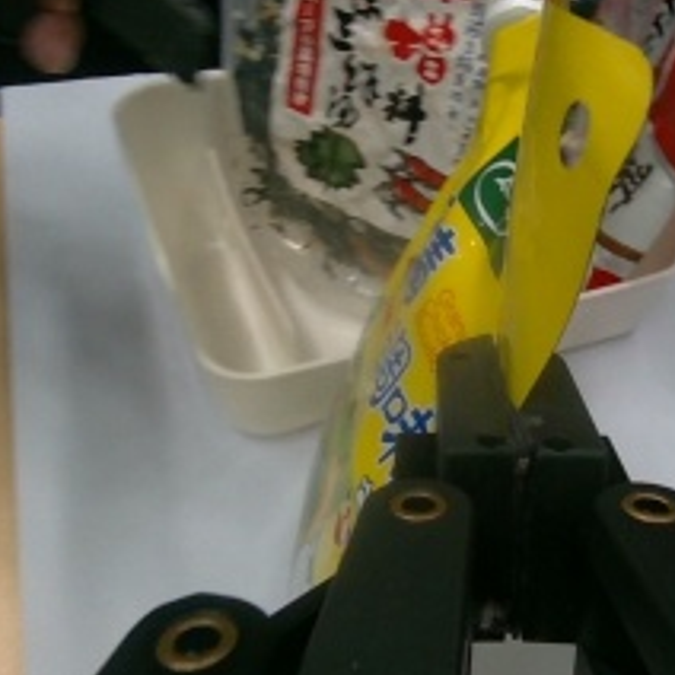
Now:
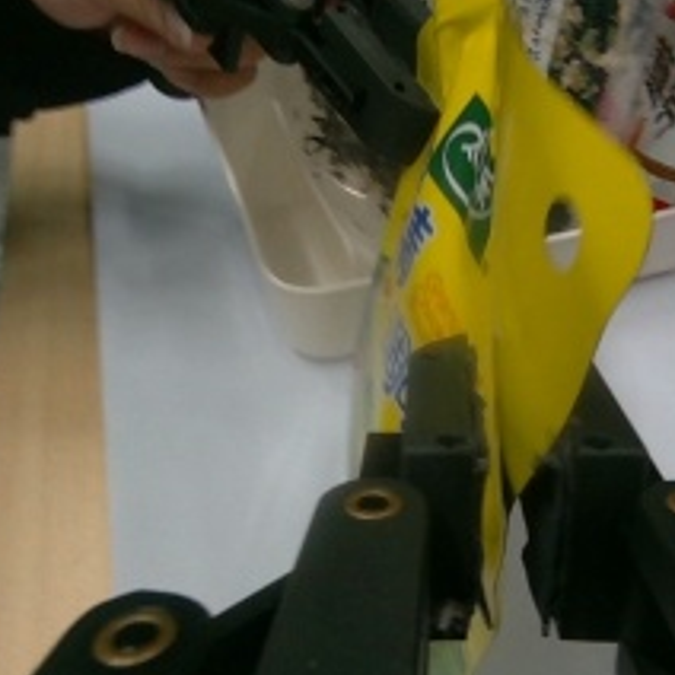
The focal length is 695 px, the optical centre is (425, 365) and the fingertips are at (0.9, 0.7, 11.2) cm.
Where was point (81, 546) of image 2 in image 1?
out of view
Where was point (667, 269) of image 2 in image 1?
[618, 333]
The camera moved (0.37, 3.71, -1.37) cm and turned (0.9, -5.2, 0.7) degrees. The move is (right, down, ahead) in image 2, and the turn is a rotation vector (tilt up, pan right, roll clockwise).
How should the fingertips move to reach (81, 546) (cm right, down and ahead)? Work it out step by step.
Match in image 1: out of view, so can't triangulate
Depth ≈ 26.8 cm
Right of the camera = (x − centre x) × depth ÷ focal length = (81 − 425) × 26.8 ÷ 695 = -13.3 cm
Down from the camera = (y − centre y) × depth ÷ focal length = (546 − 365) × 26.8 ÷ 695 = 7.0 cm
From the fingertips = (right, down, depth) − fingertips = (-13.3, 7.0, 26.8) − (0.9, 0.7, 11.2) = (-14.2, 6.3, 15.6) cm
Between the fingers? no
